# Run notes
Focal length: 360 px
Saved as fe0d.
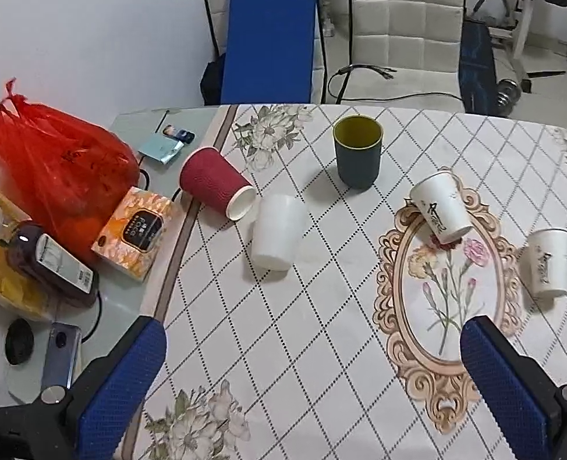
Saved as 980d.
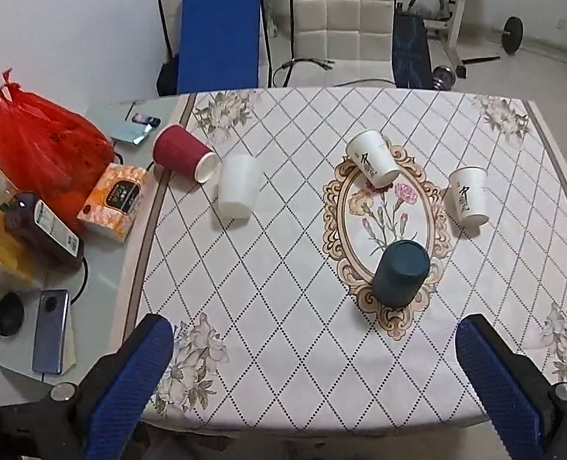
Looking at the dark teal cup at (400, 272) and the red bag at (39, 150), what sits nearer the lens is the dark teal cup.
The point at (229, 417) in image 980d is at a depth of 17.9 inches.
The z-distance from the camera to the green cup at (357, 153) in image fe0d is 19.0 inches.
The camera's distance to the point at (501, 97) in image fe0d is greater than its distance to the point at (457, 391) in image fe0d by 42.3 inches.
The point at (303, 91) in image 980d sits 30.8 inches from the camera.
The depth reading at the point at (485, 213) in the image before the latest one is 20.0 inches.
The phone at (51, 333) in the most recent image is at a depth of 20.9 inches.
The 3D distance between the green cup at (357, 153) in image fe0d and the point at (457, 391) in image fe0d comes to 13.9 inches.
